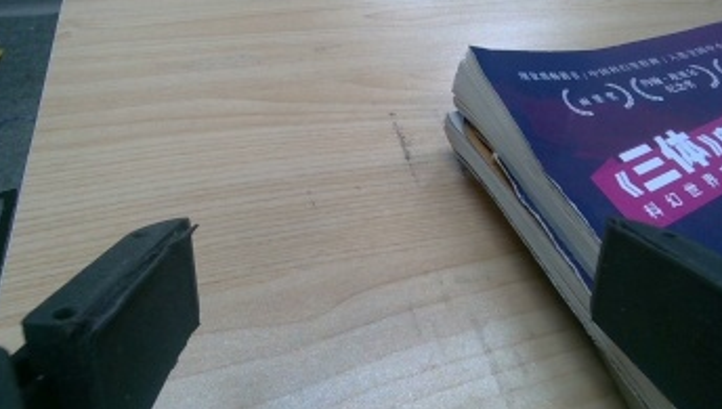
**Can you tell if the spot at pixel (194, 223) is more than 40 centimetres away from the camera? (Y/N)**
N

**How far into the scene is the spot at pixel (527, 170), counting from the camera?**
About 14.4 centimetres

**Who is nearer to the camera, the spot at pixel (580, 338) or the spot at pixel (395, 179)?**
The spot at pixel (580, 338)

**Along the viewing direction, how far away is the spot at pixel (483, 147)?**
About 16.2 centimetres

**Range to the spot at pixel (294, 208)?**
About 16.8 centimetres

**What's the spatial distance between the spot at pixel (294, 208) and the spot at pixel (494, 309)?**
About 7.8 centimetres

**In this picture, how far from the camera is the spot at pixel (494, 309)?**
About 15.1 centimetres

